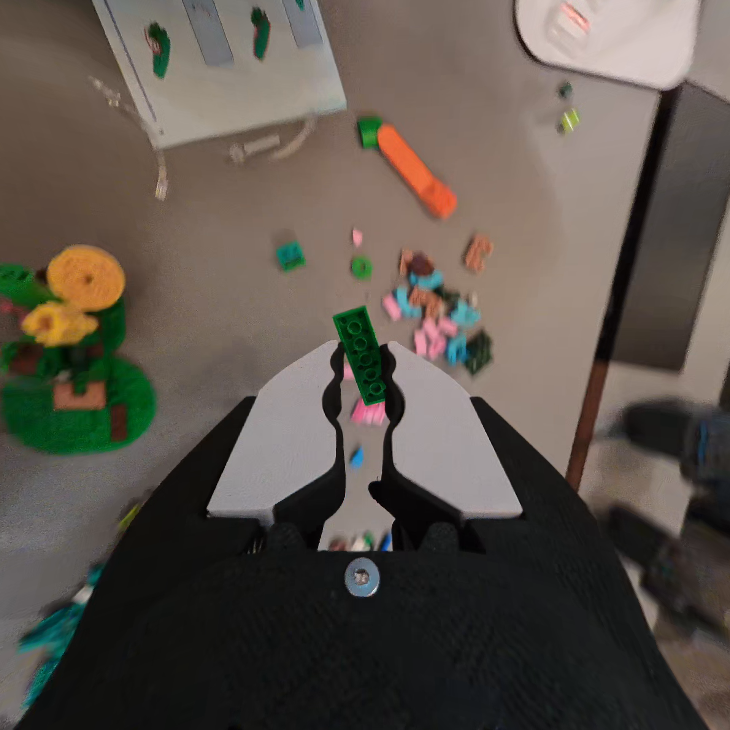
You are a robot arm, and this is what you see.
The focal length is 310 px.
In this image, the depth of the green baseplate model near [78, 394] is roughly 185 mm.
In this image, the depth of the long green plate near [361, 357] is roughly 147 mm.
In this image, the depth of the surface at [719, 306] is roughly 312 mm.
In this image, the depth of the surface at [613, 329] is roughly 290 mm.
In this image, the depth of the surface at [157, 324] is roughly 201 mm.
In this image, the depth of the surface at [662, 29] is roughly 247 mm.
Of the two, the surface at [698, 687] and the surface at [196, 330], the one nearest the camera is the surface at [196, 330].
